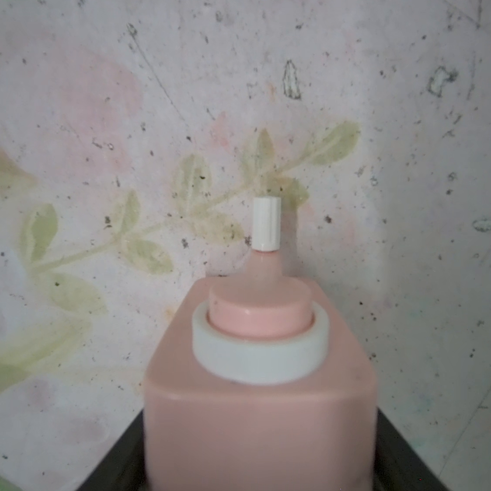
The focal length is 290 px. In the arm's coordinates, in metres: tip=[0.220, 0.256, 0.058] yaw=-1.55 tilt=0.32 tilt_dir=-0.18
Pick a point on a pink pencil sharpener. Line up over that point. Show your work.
Pink pencil sharpener: at (261, 416)
Spot straight below the gripper: (249, 334)
Offset right in the picture ≈ -0.001 m
Offset up in the picture ≈ 0.021 m, after correcting for the viewing angle (in raw pixels, the point is below the landing spot)
Picture right, in the arm's axes = (cos(yaw), sin(yaw)) = (cos(-1.55), sin(-1.55)) = (0.021, -1.000)
Picture up, in the arm's axes = (-sin(yaw), cos(yaw)) = (1.000, 0.021)
Move = offset right × picture right + offset up × picture up = -0.001 × (0.021, -1.000) + 0.021 × (1.000, 0.021) = (0.021, 0.001) m
Target = tip + move = (0.220, 0.256) + (0.021, 0.001) = (0.241, 0.257) m
Distance to move = √(0.021² + 0.001²) = 0.021 m
Lined up to begin with (within 0.02 m)? 0.021 ≥ 0.02, so no
